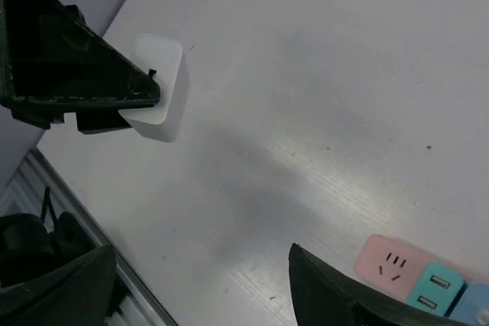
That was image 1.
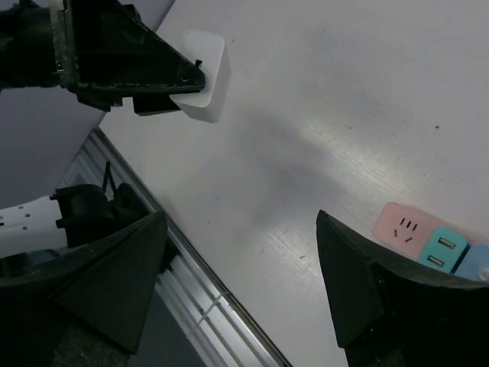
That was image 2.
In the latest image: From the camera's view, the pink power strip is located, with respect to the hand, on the right.
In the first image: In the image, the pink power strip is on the right.
